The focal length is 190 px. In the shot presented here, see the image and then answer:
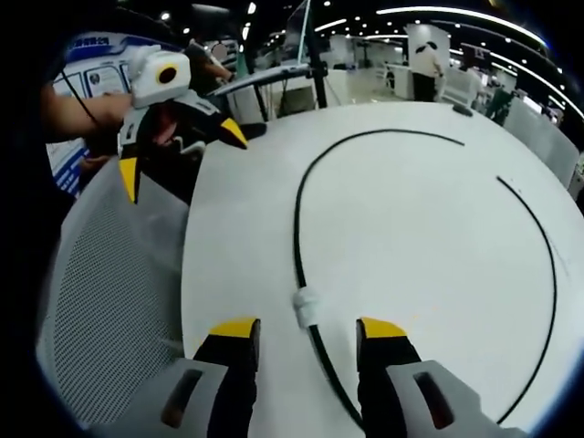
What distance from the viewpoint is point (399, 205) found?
0.718 feet

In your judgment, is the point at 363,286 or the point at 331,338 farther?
the point at 363,286

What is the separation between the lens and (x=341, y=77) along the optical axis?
1452 mm

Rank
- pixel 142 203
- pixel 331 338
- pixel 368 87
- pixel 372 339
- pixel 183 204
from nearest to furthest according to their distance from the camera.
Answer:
pixel 372 339, pixel 331 338, pixel 142 203, pixel 183 204, pixel 368 87

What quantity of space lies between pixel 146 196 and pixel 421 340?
1.258ft

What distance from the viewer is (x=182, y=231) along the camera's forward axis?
0.266 meters

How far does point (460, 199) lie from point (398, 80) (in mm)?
4231

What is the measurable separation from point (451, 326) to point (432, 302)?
0.108ft

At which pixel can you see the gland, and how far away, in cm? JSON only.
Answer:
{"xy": [305, 307], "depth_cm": 14.7}

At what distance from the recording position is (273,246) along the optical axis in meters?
0.209

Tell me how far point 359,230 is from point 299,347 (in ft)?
0.439

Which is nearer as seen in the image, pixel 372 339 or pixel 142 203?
pixel 372 339

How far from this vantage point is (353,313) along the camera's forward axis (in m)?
0.150

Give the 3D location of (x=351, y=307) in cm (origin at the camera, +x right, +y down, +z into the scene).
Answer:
(4.4, 7.0, 15.4)

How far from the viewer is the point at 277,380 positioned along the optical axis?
120 millimetres

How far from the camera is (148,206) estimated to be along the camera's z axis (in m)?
0.224

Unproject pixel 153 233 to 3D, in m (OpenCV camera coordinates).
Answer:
(-0.211, 0.008, 0.219)

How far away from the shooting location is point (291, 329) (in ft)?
0.488
